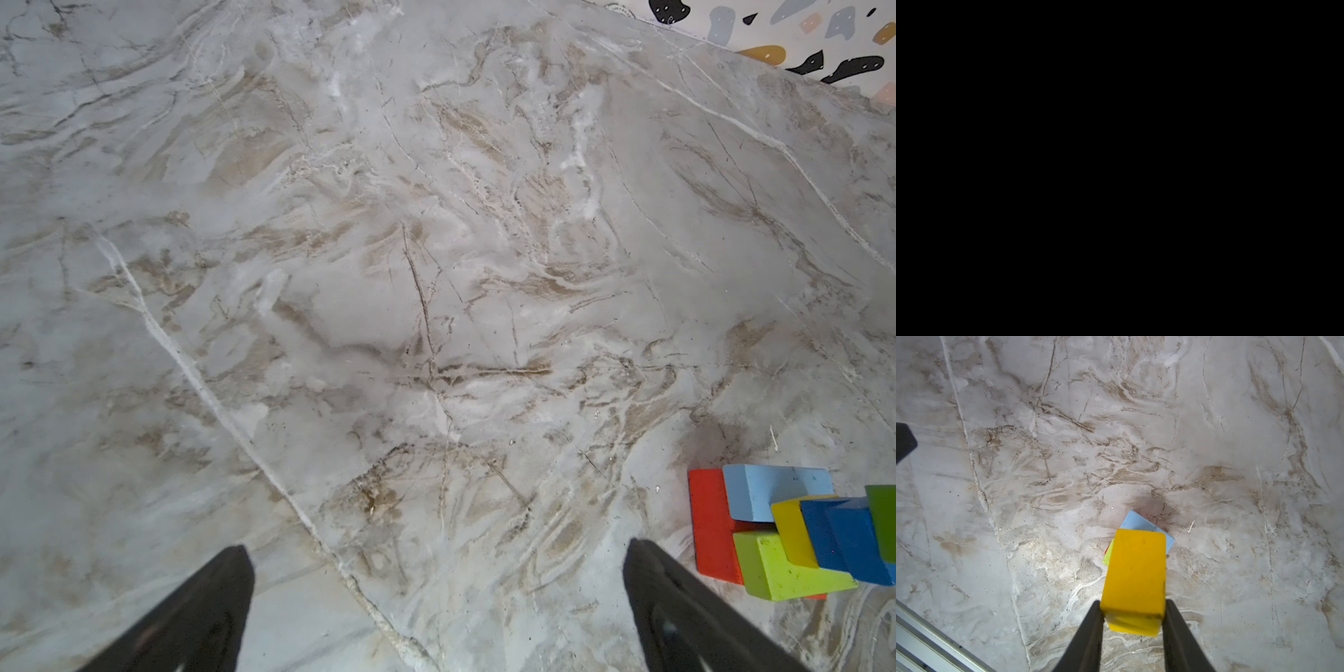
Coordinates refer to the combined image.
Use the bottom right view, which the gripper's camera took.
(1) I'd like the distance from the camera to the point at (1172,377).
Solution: Maybe 249 millimeters.
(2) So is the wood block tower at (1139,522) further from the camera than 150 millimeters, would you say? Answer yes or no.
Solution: Yes
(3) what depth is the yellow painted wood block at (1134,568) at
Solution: Around 97 millimeters.
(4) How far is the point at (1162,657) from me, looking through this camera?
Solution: Roughly 257 millimeters from the viewpoint.
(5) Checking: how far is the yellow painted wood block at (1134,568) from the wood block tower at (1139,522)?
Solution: They're about 115 millimeters apart.
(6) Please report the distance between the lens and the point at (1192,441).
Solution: It's roughly 249 millimeters from the lens.
